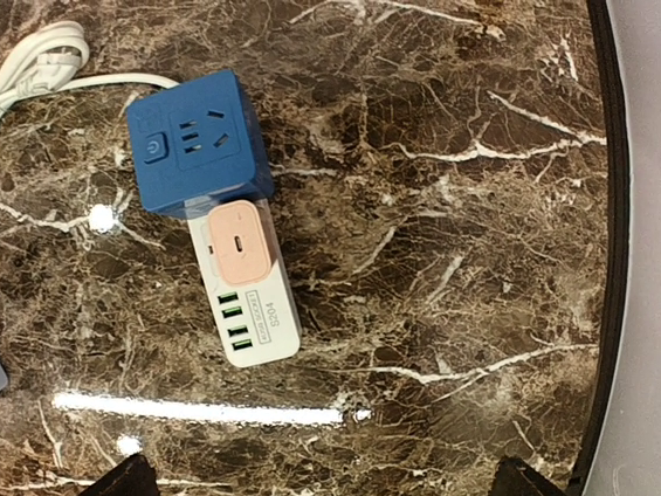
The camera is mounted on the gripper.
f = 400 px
Reading the image from its top edge downward, does the blue cube socket come after the white power strip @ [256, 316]?
no
Is more or less of the blue cube socket found on the photo's right half than on its left half?
less
On a round trip from its current spot to the white power strip and back, does the gripper's return leg head left in the camera view?
no
